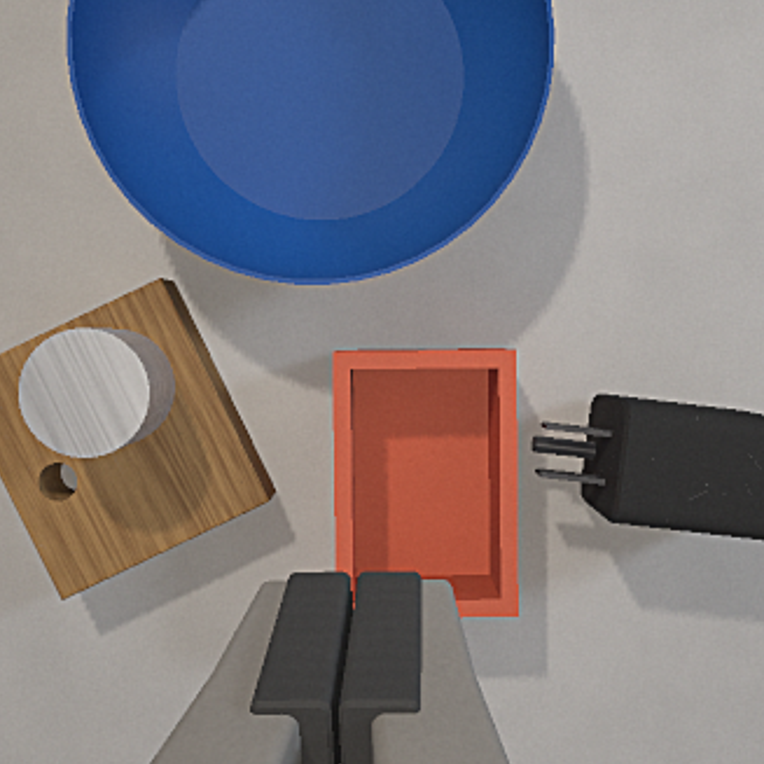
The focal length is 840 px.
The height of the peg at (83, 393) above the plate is 0.026 metres.
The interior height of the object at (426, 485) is 0.023 metres.
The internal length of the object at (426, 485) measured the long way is 0.061 metres.
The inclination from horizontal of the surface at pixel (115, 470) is 0 deg.
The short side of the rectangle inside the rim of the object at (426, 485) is 0.039 metres.
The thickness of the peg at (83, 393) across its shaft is 0.031 metres.
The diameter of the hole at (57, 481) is 0.011 metres.
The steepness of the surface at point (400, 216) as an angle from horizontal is 44 deg.
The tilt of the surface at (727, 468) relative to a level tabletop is 0 deg.
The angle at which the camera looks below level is 87 deg.
